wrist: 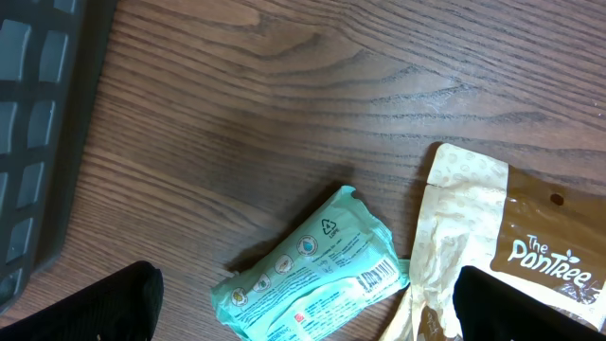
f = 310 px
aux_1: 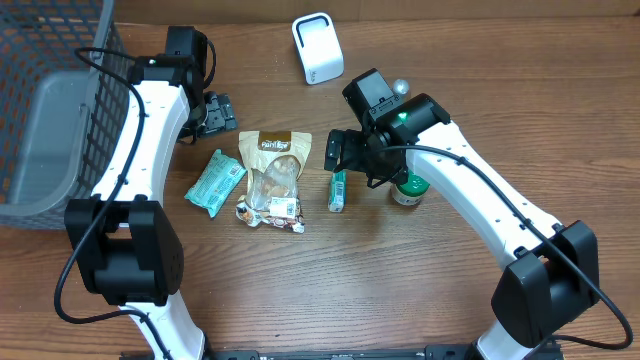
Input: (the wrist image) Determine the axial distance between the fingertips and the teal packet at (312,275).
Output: approx. 76 millimeters
